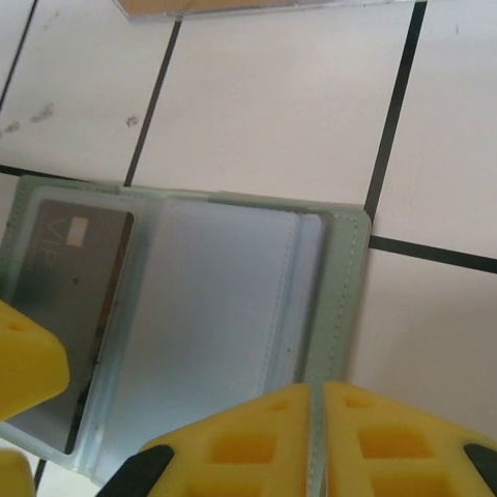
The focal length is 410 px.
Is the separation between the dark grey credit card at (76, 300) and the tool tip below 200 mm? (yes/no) yes
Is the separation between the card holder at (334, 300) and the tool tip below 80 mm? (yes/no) yes
